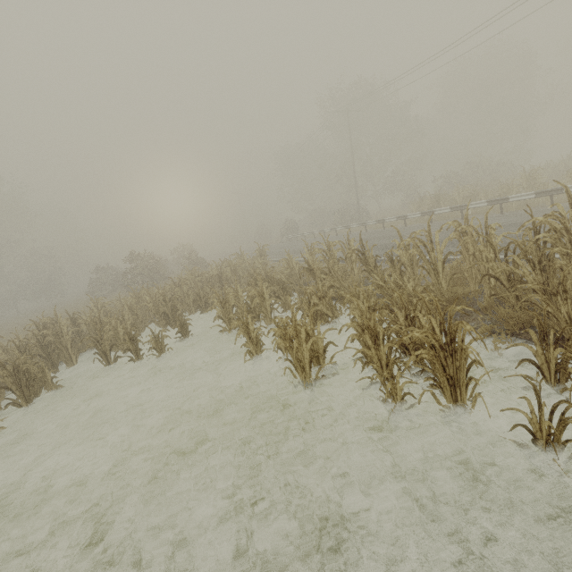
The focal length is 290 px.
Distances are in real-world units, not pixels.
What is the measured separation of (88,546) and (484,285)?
8073 mm

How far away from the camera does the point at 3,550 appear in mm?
4227

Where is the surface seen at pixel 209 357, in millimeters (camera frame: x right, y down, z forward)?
(-2463, 2290, 9219)

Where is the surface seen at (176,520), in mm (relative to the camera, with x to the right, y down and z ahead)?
(-1506, 3227, 3934)

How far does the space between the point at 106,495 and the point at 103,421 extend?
273 cm

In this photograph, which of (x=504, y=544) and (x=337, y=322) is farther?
(x=337, y=322)

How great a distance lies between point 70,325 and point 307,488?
1183 cm

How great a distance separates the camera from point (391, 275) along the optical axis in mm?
7316

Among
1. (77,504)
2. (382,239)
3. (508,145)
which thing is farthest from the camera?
(508,145)

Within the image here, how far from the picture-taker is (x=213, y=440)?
5324 mm

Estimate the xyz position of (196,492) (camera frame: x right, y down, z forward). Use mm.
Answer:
(-1352, 3101, 4305)

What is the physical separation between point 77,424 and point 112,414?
0.83 m

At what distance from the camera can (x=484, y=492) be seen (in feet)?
10.6

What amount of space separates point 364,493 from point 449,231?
1220 centimetres

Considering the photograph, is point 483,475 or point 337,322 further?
point 337,322

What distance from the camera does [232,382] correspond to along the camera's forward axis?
7.24 meters

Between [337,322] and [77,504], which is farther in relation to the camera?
[337,322]

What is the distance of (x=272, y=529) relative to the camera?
3.47 meters

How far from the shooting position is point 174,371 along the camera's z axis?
881 centimetres

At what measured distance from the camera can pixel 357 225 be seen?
78.5 ft

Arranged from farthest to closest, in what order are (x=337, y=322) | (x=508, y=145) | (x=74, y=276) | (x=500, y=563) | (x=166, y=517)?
(x=74, y=276) → (x=508, y=145) → (x=337, y=322) → (x=166, y=517) → (x=500, y=563)

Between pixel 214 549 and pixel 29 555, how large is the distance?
2.91 meters

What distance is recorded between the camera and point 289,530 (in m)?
3.40
